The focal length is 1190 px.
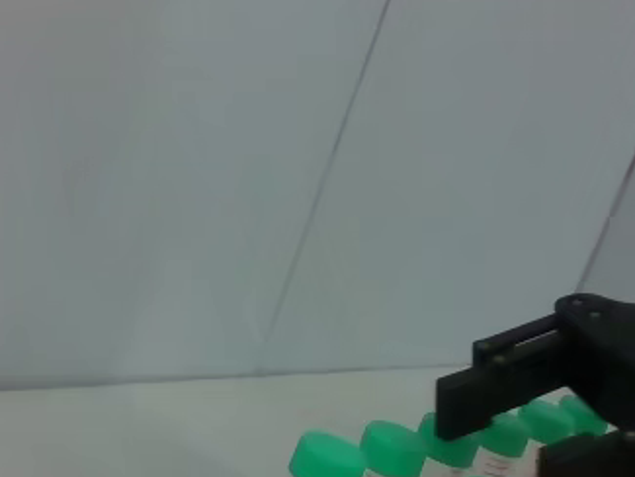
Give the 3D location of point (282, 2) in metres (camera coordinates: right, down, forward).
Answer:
(-0.019, -0.126, 0.650)

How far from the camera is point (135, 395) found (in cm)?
65.8

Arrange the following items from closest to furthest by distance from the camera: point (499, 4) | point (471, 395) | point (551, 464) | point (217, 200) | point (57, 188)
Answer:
point (551, 464) → point (471, 395) → point (57, 188) → point (217, 200) → point (499, 4)

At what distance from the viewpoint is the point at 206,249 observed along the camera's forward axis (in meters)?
0.681

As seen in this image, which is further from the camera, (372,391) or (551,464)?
(372,391)

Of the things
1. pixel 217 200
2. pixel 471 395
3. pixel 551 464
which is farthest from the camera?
pixel 217 200

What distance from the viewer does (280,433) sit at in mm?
681

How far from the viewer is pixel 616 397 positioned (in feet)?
1.223

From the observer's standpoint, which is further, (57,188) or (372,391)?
(372,391)

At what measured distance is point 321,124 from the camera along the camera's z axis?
2.338 ft

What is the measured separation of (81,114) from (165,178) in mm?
72

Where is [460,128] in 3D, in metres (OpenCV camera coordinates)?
(0.095, -0.074, 0.819)

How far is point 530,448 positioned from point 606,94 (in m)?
0.546

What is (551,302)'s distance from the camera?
3.350 ft

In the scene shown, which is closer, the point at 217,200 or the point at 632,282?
the point at 217,200

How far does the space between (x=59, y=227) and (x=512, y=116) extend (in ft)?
1.263

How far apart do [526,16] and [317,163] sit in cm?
19.9

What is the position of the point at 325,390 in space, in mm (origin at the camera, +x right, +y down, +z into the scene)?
(5, 100, 782)

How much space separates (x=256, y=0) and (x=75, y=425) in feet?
0.791

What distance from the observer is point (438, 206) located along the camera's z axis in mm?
839

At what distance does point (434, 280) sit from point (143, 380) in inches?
10.69

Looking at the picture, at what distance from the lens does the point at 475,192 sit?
867 mm

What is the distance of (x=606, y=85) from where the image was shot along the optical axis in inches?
36.93
